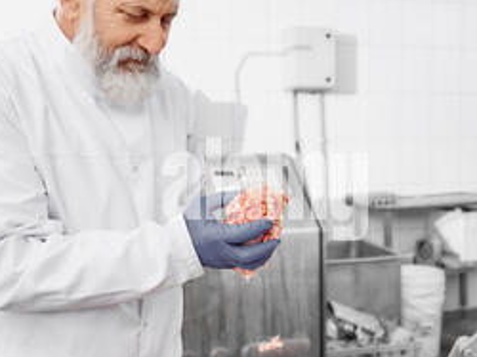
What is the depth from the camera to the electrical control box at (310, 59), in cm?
323.0
